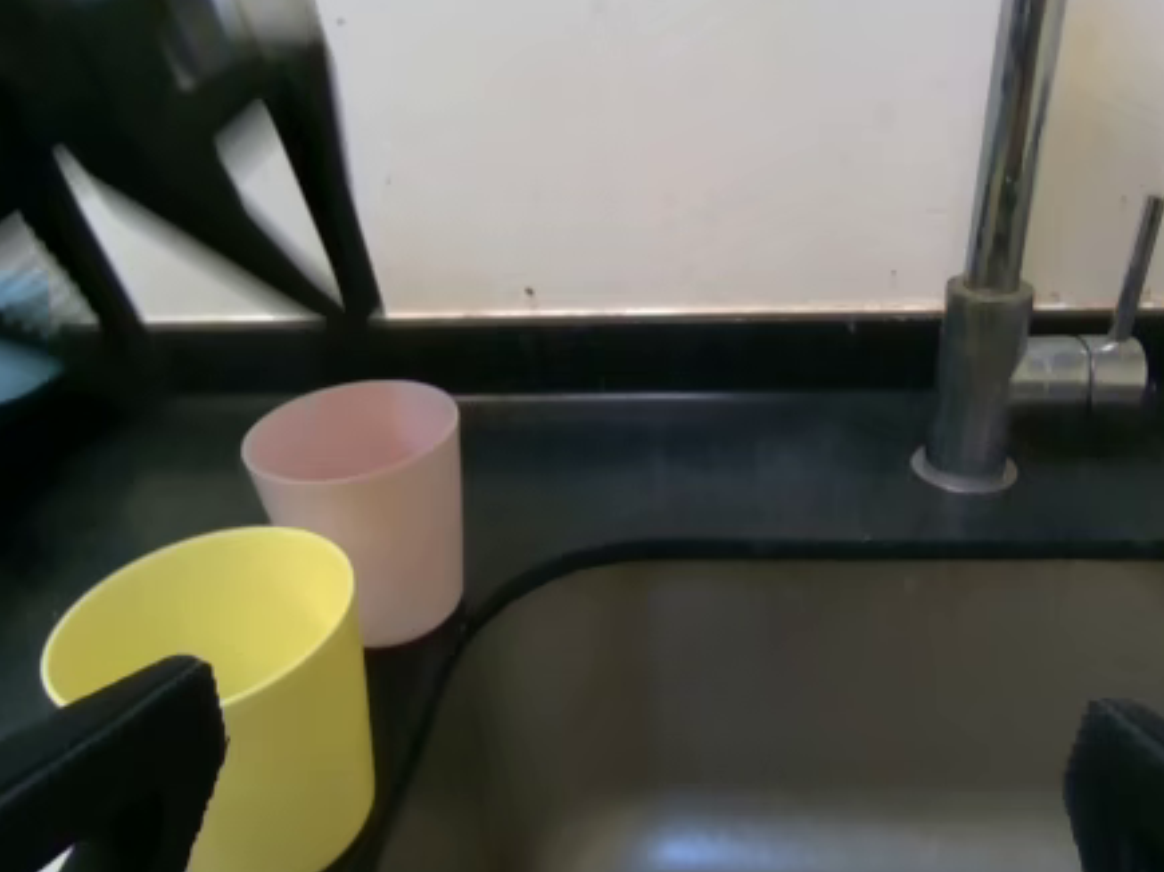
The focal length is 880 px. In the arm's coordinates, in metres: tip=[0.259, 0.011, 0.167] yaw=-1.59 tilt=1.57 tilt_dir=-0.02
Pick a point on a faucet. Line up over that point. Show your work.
Faucet: at (1010, 196)
Going straight down, the gripper lands: below the picture
Error right in the picture: about 0.143 m
Error up in the picture: about 0.287 m
Picture right, in the arm's axes = (cos(yaw), sin(yaw)) = (cos(-1.59), sin(-1.59)) = (-0.019, -1.000)
Picture up, in the arm's axes = (-sin(yaw), cos(yaw)) = (1.000, -0.019)
Move = error right * picture right + error up * picture up = 0.143 * (-0.019, -1.000) + 0.287 * (1.000, -0.019) = (0.284, -0.148) m
Target = tip + move = (0.259, 0.011) + (0.284, -0.148) = (0.543, -0.137) m
Distance to move = sqrt(0.284^2 + (-0.148)^2) = 0.320 m
Lined up before moving (within 0.02 m)? 0.320 >= 0.02, so no
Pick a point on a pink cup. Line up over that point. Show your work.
Pink cup: at (362, 506)
Going straight down, the gripper lands: below the picture
Error right in the picture: about -0.105 m
Error up in the picture: about 0.176 m
Picture right, in the arm's axes = (cos(yaw), sin(yaw)) = (cos(-1.59), sin(-1.59)) = (-0.019, -1.000)
Picture up, in the arm's axes = (-sin(yaw), cos(yaw)) = (1.000, -0.019)
Move = error right * picture right + error up * picture up = -0.105 * (-0.019, -1.000) + 0.176 * (1.000, -0.019) = (0.178, 0.102) m
Target = tip + move = (0.259, 0.011) + (0.178, 0.102) = (0.437, 0.113) m
Distance to move = sqrt(0.178^2 + 0.102^2) = 0.205 m
Lined up before moving (within 0.02 m)? 0.205 >= 0.02, so no
